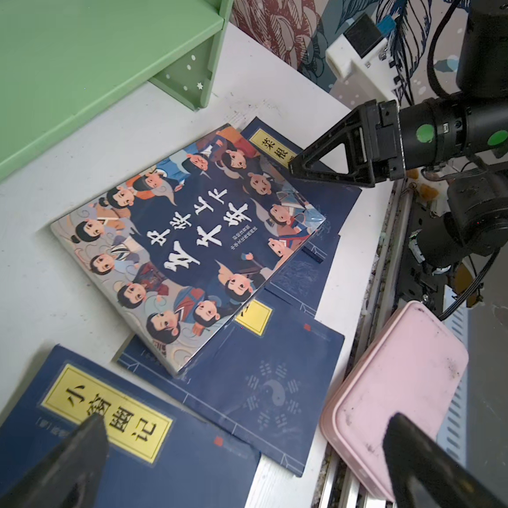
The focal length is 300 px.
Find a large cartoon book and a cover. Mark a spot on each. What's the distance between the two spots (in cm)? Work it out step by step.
Large cartoon book: at (180, 243), depth ≈ 29.5 cm
Cover: at (256, 380), depth ≈ 28.1 cm
Offset in the image plane ≈ 14.3 cm
Depth offset = 29.5 - 28.1 = 1.4 cm
Straight-line distance = √(offset in the image plane² + depth offset²) = √(14.3² + 1.4²) = 14.4 cm
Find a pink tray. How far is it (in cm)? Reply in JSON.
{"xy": [406, 375], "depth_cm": 31.5}
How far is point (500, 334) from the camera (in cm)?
43.9
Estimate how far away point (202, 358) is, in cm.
27.5
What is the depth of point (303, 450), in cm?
26.9
